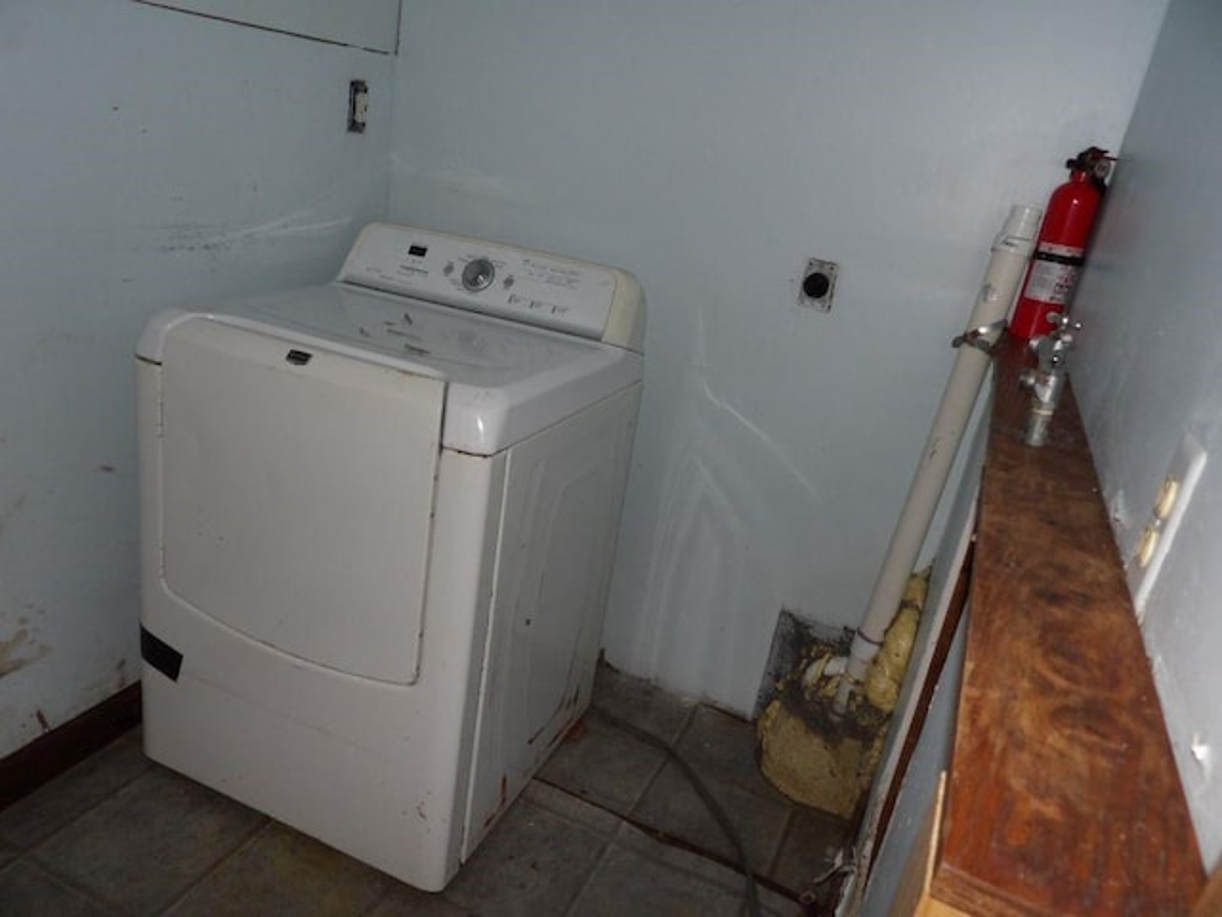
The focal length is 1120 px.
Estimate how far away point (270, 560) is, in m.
2.11
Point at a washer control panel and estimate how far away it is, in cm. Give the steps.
Position in the image: (487, 277)
Edges: (350, 255), (636, 297)
Apparent size = sqrt((636 - 350)^2 + (297 - 255)^2) = 289 px
Physical size: about 64.9 cm
Depth = focal length * physical size / apparent size = 1120 * 64.9 / 289 = 251.5 cm
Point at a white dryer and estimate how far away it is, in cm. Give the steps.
Position in the image: (384, 533)
Edges: (310, 831), (464, 241)
Apparent size = sqrt((464 - 310)^2 + (831 - 241)^2) = 610 px
Physical size: about 116.4 cm
Depth = focal length * physical size / apparent size = 1120 * 116.4 / 610 = 213.7 cm
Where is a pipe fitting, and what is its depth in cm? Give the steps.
Position in the image: (1049, 377)
Edges: (1032, 444), (1064, 316)
Apparent size = sqrt((1064 - 1032)^2 + (444 - 316)^2) = 132 px
Physical size: about 20.3 cm
Depth = focal length * physical size / apparent size = 1120 * 20.3 / 132 = 172.2 cm
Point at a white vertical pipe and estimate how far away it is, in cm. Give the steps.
Position in the image: (942, 436)
Edges: (842, 711), (1030, 207)
Apparent size = sqrt((1030 - 842)^2 + (711 - 207)^2) = 538 px
Physical size: about 111.1 cm
Depth = focal length * physical size / apparent size = 1120 * 111.1 / 538 = 231.3 cm
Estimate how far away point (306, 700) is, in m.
2.18
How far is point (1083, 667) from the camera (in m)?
1.19
